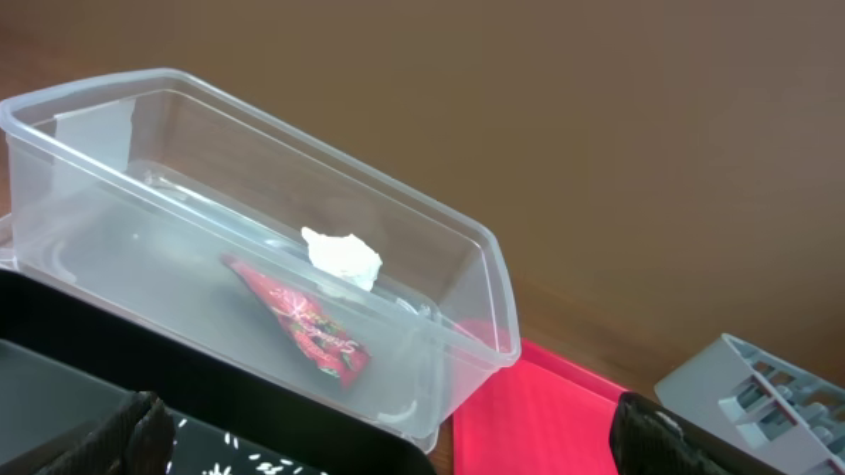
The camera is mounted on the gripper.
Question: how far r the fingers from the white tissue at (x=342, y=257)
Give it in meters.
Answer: 0.286 meters

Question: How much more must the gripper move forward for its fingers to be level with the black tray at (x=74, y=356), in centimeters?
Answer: 12.4 centimeters

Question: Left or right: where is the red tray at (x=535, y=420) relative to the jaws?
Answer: right

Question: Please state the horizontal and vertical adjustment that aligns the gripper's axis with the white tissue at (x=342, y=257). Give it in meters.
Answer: left by 0.041 meters, down by 0.097 meters

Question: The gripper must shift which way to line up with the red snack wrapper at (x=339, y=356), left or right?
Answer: left

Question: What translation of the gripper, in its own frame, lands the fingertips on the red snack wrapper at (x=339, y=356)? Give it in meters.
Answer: left by 0.032 meters, down by 0.109 meters, forward by 0.155 meters

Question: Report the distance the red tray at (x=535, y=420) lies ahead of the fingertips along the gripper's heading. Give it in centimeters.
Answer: 22.1 centimeters

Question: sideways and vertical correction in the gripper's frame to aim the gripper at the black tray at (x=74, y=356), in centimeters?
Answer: left by 17.1 centimeters, down by 8.5 centimeters

